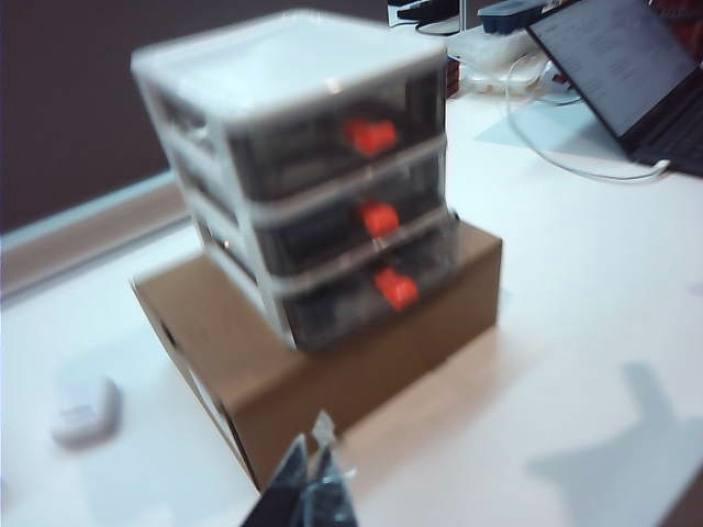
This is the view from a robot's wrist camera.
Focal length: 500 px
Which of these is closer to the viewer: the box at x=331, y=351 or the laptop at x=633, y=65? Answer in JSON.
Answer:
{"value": "box"}
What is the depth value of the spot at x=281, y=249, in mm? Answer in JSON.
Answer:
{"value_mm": 263}
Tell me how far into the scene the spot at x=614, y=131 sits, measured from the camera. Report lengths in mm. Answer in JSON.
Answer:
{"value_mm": 619}
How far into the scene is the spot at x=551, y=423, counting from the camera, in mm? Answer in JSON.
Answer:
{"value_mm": 350}
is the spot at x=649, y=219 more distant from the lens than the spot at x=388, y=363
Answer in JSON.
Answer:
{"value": true}
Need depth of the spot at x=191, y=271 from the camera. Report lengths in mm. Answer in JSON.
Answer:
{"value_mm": 385}
